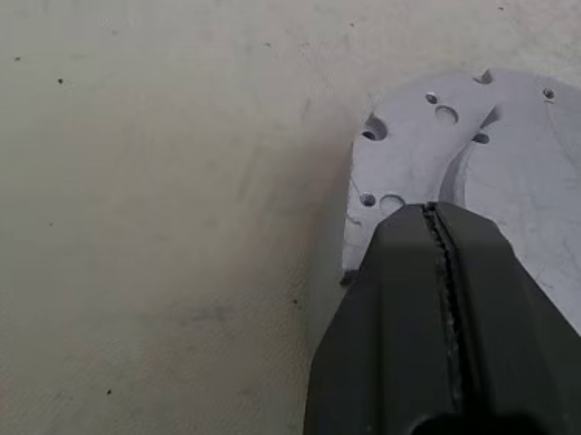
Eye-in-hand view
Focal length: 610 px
Question: The surface at (90, 99) is how far from the camera? Reply in plain English.
Answer: Maybe 5.9 inches.

Question: Which has the larger distance to the camera, the surface at (556, 355) or the surface at (14, 335)? Reply in plain English.
Answer: It's the surface at (14, 335).

Question: camera to the surface at (82, 209) distance pls
Reply in plain English.
Answer: About 5.3 inches from the camera.

Question: Find the real distance, not the image one, between the surface at (482, 104) and the surface at (14, 335). Reply in plain English.
Answer: Approximately 4.1 inches.

